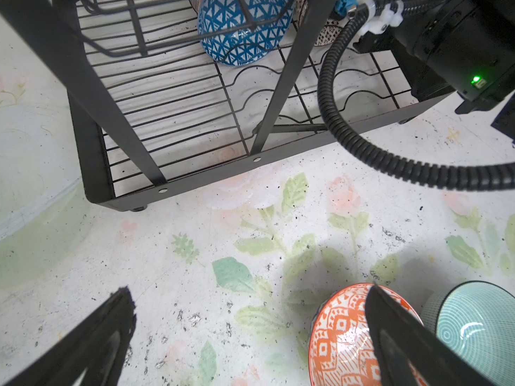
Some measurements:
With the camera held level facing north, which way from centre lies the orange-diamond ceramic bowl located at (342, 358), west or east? east
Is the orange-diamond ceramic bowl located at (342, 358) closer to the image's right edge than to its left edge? yes
